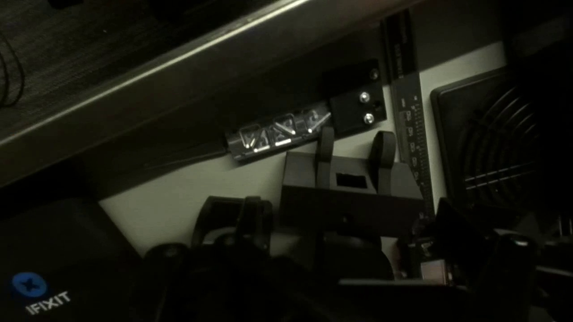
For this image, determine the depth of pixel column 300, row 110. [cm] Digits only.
20
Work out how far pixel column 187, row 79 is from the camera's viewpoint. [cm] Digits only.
13
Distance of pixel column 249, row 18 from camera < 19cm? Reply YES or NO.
YES.
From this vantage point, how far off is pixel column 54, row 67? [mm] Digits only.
1033
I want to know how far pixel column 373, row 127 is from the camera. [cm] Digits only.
20
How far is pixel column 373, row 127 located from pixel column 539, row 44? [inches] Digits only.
3
